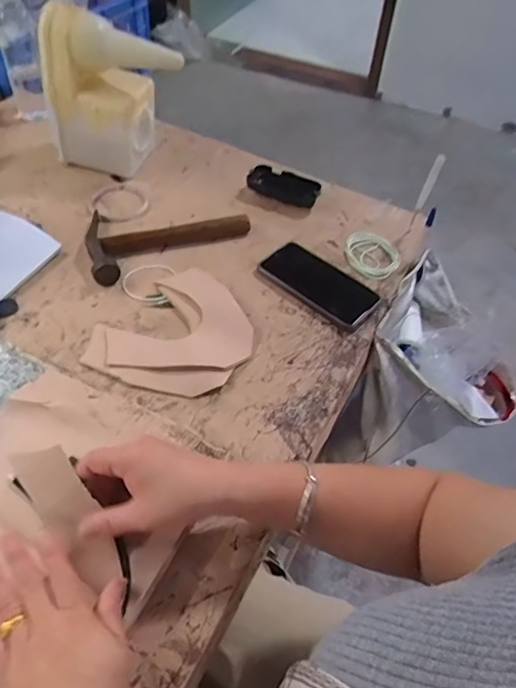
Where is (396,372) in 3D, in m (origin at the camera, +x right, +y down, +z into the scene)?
(0.178, 0.037, 0.660)

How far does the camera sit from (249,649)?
544mm

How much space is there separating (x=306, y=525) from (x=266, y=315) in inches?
11.20

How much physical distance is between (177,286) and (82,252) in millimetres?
144

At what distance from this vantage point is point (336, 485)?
420 mm

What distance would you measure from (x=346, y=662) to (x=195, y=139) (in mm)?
787

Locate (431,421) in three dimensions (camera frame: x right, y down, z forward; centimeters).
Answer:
(24.2, 10.8, 71.7)

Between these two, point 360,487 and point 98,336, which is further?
point 98,336

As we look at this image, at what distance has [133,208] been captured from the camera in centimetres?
74.5

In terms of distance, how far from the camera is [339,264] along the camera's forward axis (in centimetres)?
69.4

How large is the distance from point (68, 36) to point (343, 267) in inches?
18.29

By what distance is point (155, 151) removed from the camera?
0.838 m

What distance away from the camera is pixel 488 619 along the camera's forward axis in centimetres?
26.0

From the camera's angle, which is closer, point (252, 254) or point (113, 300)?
point (113, 300)

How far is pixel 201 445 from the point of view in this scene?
49.0cm

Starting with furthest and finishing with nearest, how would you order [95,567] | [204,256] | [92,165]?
[92,165] → [204,256] → [95,567]

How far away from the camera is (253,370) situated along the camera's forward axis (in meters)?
0.576

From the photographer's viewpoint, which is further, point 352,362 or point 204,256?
point 204,256

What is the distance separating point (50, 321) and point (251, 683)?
1.485ft

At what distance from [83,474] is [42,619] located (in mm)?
103

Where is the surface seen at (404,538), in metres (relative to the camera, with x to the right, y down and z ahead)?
(0.120, 0.159, 0.420)

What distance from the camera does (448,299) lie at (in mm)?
755

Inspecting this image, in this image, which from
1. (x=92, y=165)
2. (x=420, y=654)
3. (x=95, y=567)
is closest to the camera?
(x=420, y=654)
